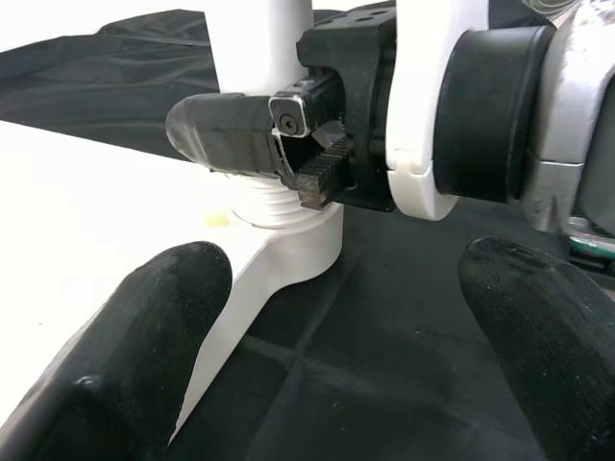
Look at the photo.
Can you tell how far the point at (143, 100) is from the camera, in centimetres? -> about 40.4 centimetres
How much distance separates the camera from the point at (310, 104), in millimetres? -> about 105 millimetres
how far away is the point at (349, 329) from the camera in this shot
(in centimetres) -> about 19.6 centimetres
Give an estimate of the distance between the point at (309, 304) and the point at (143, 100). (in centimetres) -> about 31.2 centimetres
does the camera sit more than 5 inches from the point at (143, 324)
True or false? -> false
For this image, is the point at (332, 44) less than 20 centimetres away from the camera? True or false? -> true
